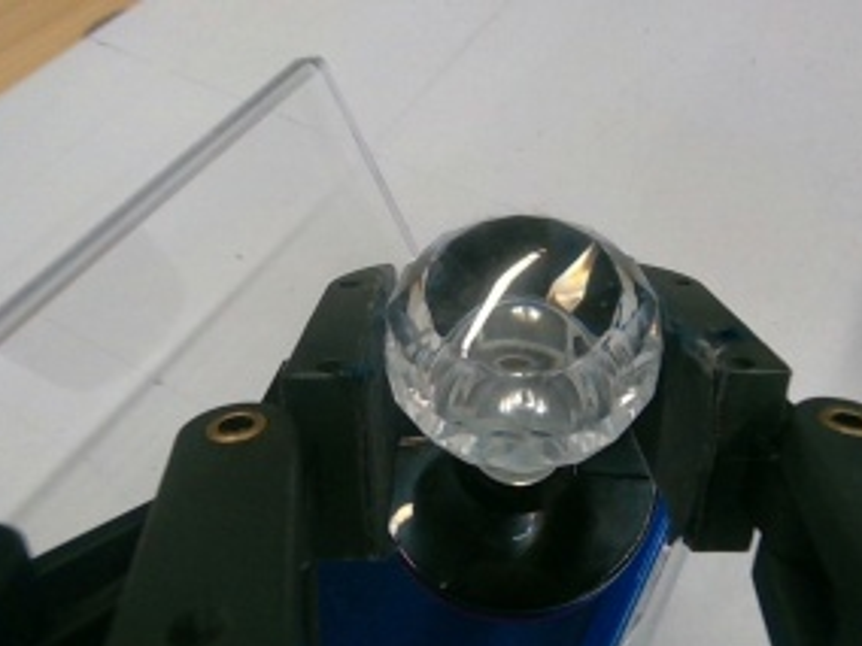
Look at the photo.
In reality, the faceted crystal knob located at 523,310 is 3.6 cm wide.
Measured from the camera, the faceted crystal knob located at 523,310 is 8.8 cm away.
